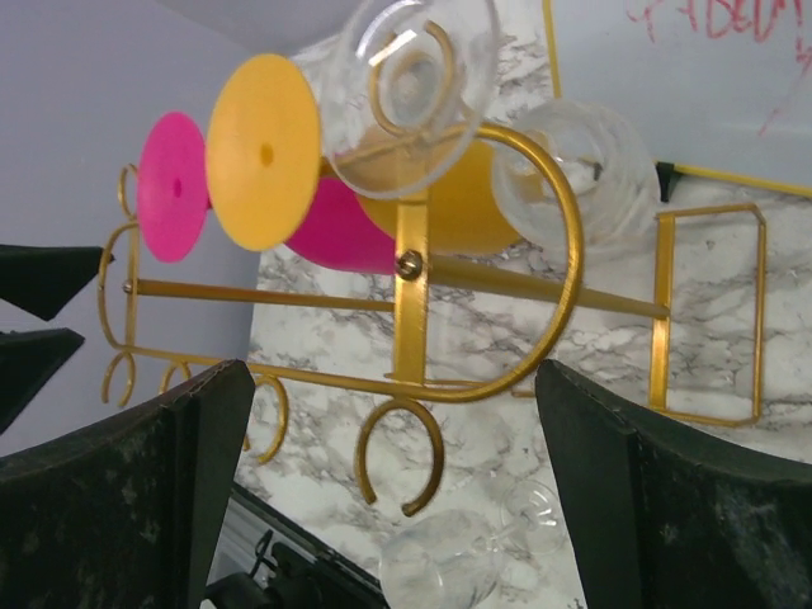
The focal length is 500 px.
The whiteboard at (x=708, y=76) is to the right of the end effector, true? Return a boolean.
True
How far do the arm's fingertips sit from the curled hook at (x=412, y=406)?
The fingertips are 0.5 inches from the curled hook at (x=412, y=406).
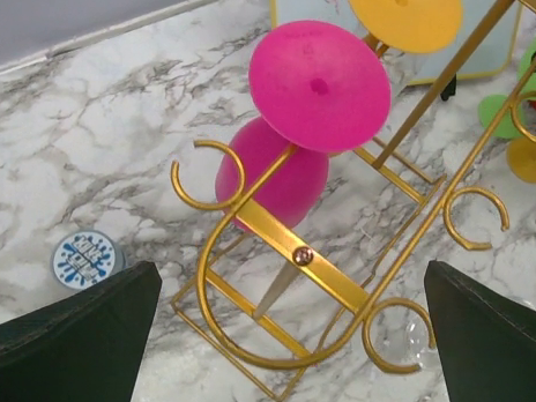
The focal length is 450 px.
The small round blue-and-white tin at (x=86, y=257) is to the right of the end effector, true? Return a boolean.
False
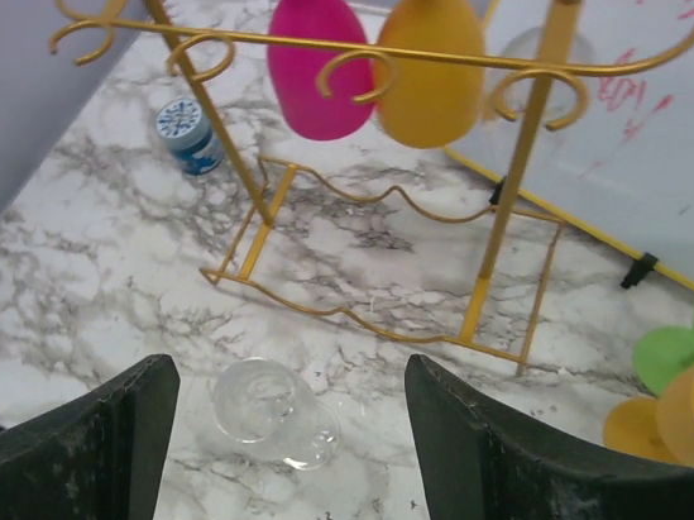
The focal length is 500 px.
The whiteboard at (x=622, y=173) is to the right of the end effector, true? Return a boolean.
True
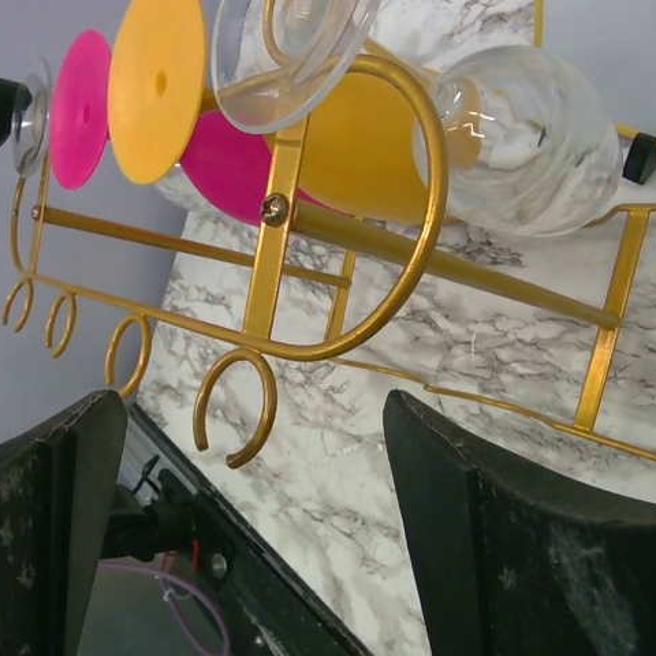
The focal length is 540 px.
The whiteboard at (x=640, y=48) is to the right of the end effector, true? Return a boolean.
True
